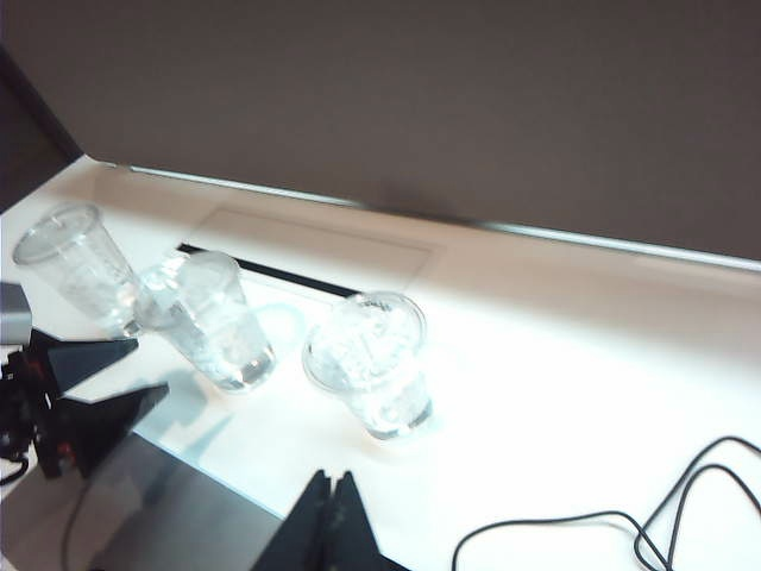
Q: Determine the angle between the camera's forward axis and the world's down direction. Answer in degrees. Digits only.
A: 49
